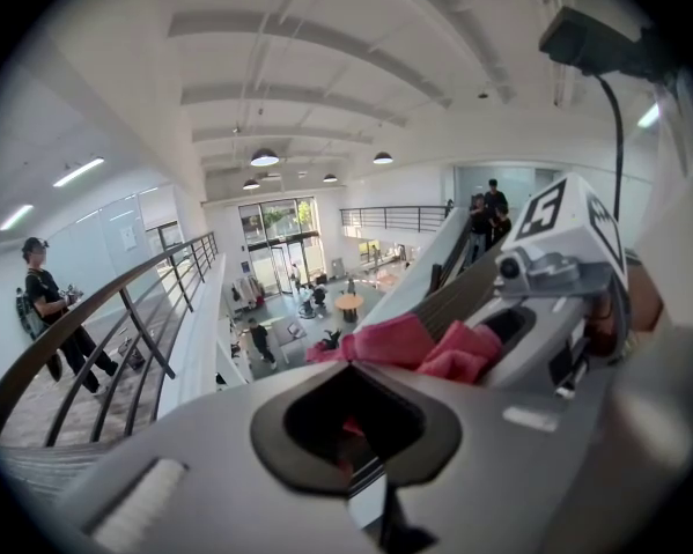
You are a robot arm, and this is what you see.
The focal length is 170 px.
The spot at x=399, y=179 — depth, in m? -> That's 5.297 meters.
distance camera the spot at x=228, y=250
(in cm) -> The depth is 598.6 centimeters.
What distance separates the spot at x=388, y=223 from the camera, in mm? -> It's 6271 millimeters away.
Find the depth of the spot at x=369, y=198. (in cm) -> Around 659.9 centimeters.
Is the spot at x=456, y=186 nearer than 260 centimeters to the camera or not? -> nope
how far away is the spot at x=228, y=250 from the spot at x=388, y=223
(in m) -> Somewhere around 6.239 meters.
